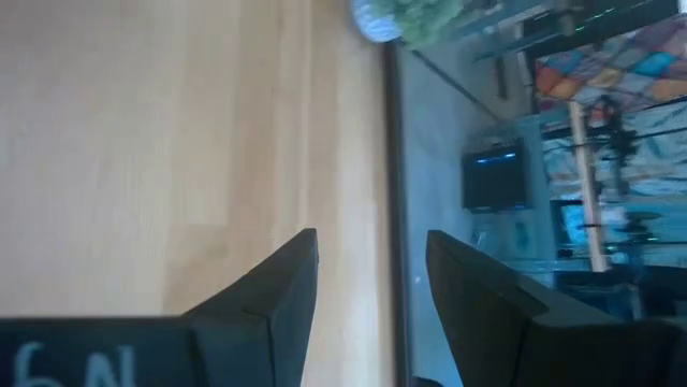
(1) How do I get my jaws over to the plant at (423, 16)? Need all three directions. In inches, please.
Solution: 3.3 inches to the right, 4.2 inches up and 14.8 inches forward in the gripper frame.
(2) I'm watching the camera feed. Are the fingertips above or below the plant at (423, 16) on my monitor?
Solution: The fingertips appear below the plant at (423, 16) in the image.
